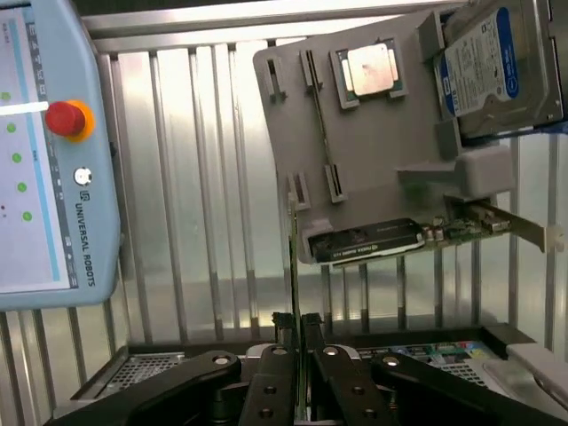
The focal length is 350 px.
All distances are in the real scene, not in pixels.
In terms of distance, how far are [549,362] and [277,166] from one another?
0.945ft

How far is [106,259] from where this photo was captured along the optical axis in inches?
12.86

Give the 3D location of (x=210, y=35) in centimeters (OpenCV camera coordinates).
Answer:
(-7.1, -17.9, 34.2)

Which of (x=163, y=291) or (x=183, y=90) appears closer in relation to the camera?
(x=183, y=90)

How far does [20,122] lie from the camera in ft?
1.052

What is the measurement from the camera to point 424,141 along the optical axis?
0.343m

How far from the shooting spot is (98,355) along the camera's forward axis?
1.253 feet

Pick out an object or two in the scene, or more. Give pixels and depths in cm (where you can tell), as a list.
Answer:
- teach pendant [53,152]: 32.0 cm
- ram [295,256]

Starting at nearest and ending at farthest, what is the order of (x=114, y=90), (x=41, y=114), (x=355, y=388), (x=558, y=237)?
(x=355, y=388), (x=558, y=237), (x=41, y=114), (x=114, y=90)

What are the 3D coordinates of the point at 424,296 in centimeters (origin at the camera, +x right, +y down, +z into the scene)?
(15.2, 8.6, 37.4)

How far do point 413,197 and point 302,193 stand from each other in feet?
0.367

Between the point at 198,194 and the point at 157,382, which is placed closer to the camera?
the point at 157,382

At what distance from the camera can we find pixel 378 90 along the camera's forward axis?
325mm

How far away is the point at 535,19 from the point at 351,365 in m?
0.225

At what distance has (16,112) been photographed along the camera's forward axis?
0.320 m

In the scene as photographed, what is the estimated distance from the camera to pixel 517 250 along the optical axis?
1.202ft

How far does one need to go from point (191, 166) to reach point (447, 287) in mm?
300

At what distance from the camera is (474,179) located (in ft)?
0.690
